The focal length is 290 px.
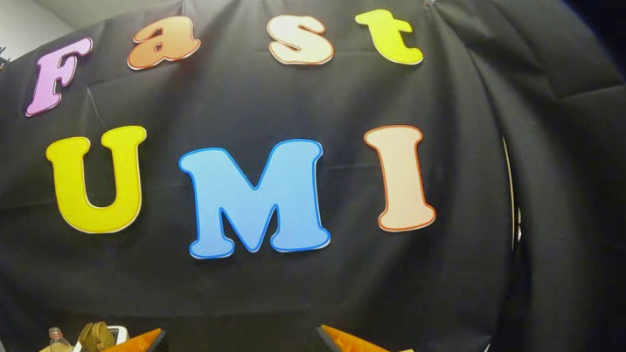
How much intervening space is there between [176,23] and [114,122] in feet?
1.38

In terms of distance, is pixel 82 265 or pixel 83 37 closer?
pixel 82 265

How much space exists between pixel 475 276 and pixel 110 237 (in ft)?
3.42

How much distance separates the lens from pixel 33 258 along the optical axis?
47.8 centimetres

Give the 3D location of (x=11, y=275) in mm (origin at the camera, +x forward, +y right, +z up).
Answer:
(416, -896, -314)

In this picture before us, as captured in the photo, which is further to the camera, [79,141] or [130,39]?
[130,39]

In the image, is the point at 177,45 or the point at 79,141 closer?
the point at 79,141

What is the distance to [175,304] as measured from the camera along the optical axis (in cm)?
56.4

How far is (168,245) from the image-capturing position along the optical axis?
1.931 feet

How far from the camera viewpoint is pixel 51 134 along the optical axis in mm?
561

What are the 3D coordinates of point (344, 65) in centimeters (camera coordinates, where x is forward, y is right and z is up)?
(74.7, 10.8, 35.9)

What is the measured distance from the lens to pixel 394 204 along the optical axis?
0.69m

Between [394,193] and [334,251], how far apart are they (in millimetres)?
227

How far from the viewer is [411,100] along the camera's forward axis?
2.480 ft

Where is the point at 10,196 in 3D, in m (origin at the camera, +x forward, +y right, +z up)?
(0.466, -0.892, -0.022)

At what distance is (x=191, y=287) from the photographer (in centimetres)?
58.0

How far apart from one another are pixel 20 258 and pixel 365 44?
4.284ft

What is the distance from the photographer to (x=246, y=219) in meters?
0.63

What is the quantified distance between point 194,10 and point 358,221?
2.895ft

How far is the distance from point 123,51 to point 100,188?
50.0cm

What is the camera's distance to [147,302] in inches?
21.63
